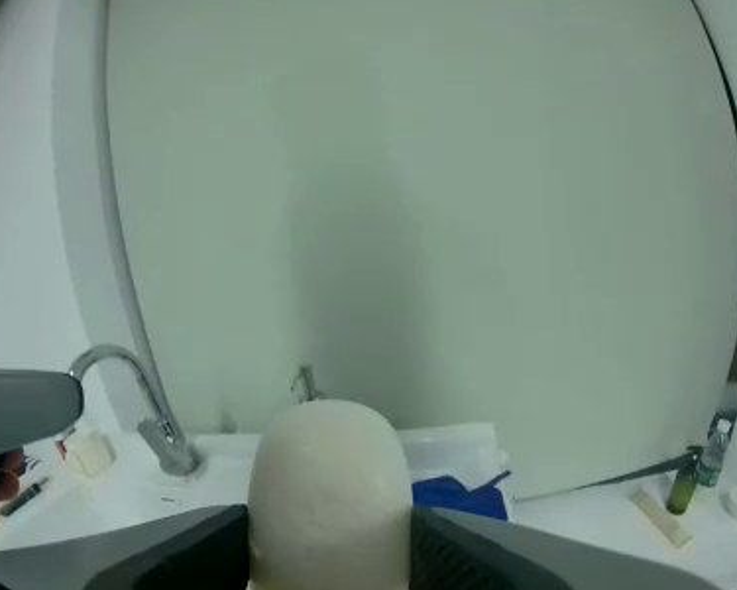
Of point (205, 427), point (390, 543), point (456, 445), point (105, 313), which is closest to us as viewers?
point (390, 543)

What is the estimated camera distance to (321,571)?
0.209 ft

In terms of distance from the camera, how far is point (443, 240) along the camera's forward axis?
1.983 ft

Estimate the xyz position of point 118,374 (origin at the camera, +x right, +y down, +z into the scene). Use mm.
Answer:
(-633, 177, 578)

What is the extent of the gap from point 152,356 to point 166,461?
432 millimetres

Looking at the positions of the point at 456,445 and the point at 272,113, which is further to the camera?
the point at 272,113

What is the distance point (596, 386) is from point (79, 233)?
130.2 cm

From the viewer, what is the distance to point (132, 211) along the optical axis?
2.131ft

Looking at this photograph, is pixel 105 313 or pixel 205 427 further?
pixel 205 427

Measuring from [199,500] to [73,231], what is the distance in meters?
0.704

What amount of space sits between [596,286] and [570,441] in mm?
374

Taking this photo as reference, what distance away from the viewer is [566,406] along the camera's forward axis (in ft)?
2.016

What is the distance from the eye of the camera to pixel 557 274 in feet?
1.945

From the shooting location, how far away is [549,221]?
23.00 inches

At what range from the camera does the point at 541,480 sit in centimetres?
63.6

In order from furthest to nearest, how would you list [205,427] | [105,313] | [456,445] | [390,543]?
1. [205,427]
2. [105,313]
3. [456,445]
4. [390,543]

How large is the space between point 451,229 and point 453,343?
231 millimetres

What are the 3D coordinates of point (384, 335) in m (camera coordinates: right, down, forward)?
(0.034, 0.084, 0.630)

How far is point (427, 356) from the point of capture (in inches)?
24.71

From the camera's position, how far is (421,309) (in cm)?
61.9

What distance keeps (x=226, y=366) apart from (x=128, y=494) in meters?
0.372

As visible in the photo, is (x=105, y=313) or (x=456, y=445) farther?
(x=105, y=313)

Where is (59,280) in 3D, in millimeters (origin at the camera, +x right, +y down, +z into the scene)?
(-744, -81, 512)
